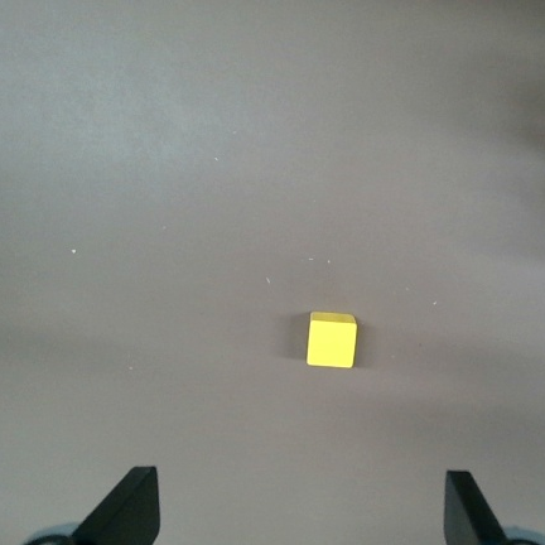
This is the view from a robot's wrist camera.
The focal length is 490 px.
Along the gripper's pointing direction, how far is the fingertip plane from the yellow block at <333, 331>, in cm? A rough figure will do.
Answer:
35cm.
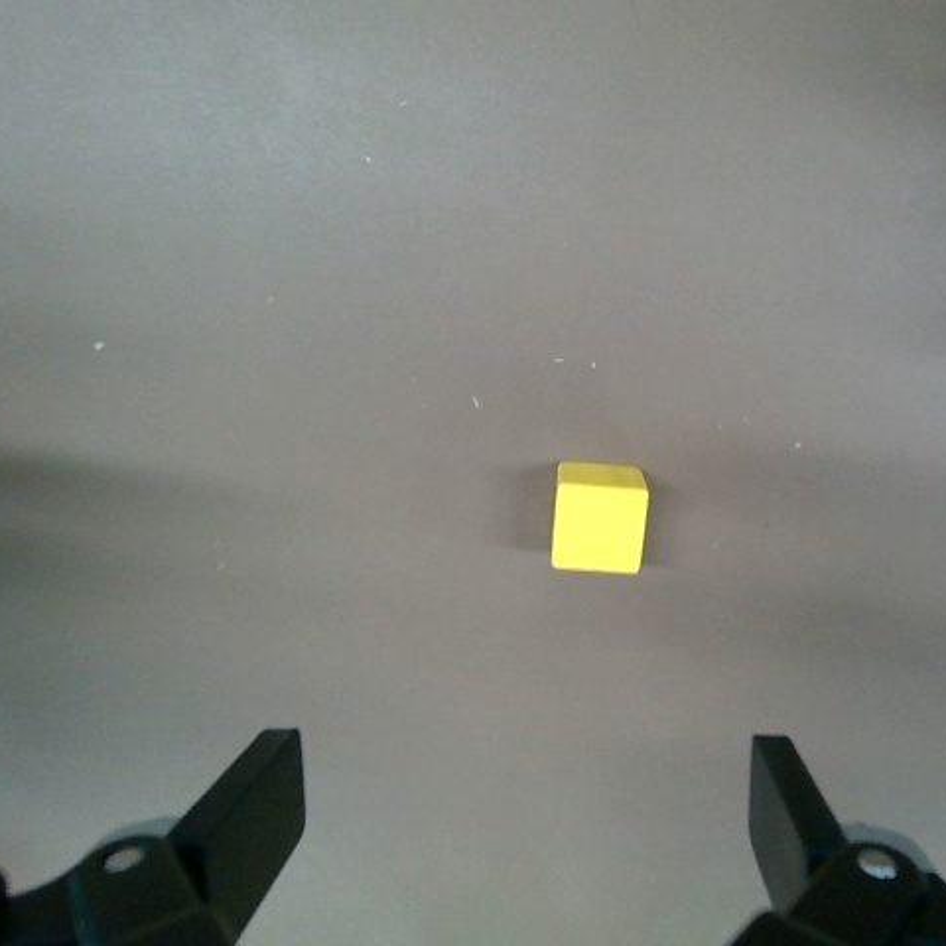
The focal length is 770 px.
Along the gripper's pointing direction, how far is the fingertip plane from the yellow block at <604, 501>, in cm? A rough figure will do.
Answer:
25cm.
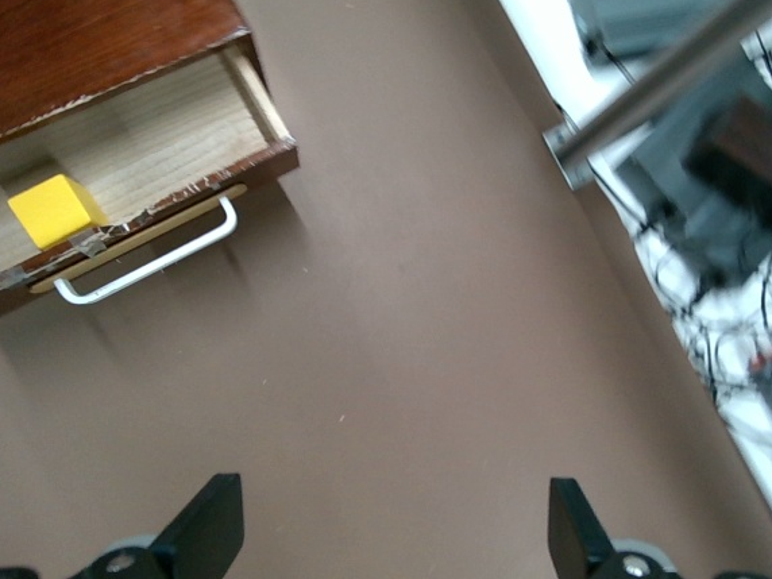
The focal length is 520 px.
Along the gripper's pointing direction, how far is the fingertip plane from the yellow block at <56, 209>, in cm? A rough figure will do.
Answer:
30cm.
